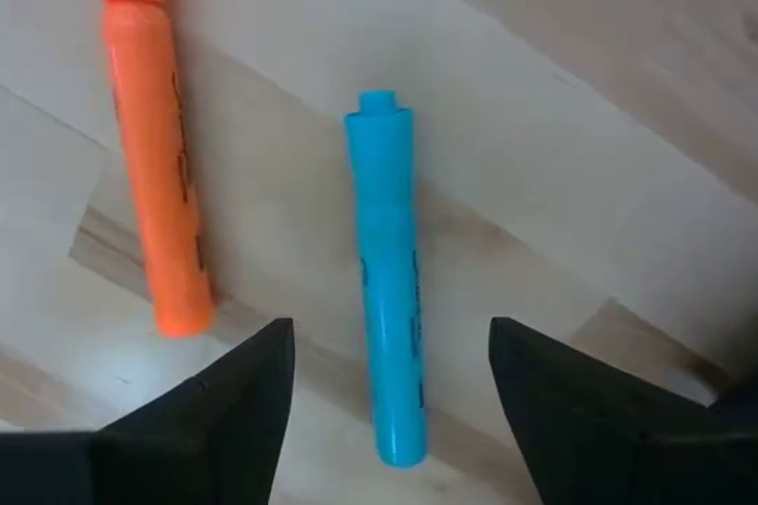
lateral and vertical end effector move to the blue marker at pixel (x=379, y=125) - left by 0.3 cm; up by 4.6 cm
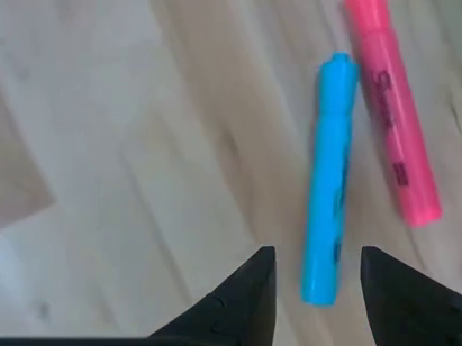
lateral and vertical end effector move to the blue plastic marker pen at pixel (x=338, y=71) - right by 1.5 cm; up by 5.1 cm
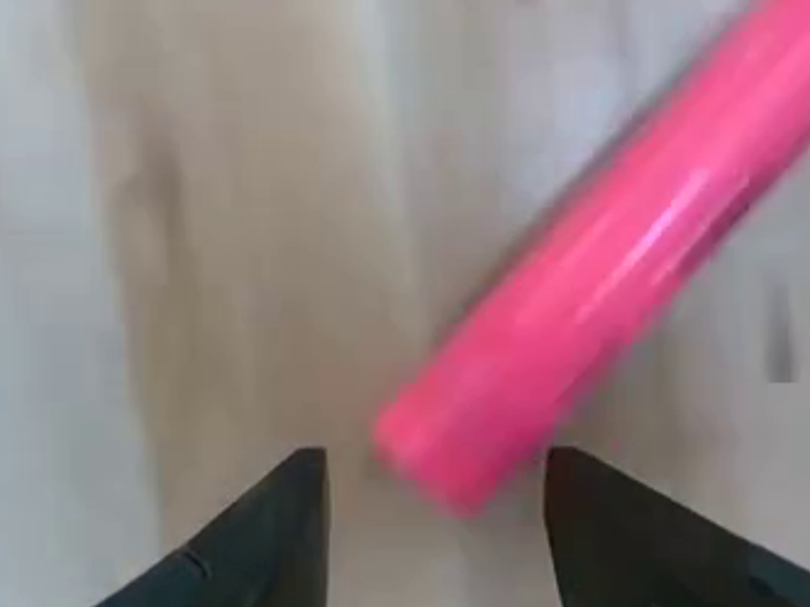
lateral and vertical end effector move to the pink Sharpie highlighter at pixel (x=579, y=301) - right by 1.7 cm; up by 2.5 cm
